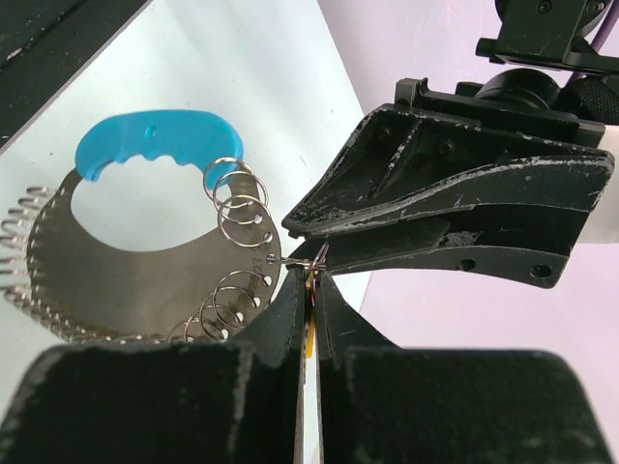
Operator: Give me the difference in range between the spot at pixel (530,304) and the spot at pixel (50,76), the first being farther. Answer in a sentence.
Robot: It's 40.4 centimeters deeper.
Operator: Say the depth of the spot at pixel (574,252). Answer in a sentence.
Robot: I'd say 75.1 centimeters.
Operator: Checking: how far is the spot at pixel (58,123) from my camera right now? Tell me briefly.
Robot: About 33.0 centimeters from the camera.
